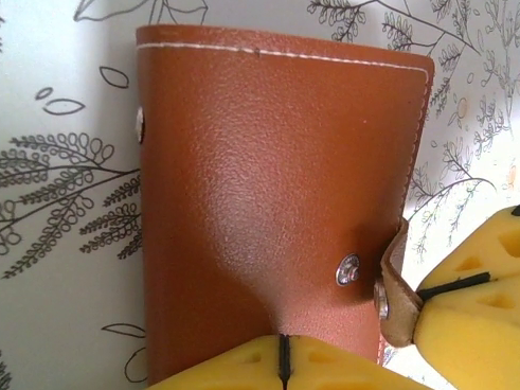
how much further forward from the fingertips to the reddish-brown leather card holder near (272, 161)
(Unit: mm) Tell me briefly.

Looks like 5 millimeters.

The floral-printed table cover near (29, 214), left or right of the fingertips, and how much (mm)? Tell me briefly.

42 millimeters left or so.

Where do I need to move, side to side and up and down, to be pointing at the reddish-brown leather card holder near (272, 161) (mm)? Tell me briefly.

Just 2 millimeters left and 45 millimeters up.

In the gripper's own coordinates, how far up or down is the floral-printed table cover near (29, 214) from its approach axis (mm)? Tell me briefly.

Jog 41 millimeters up.

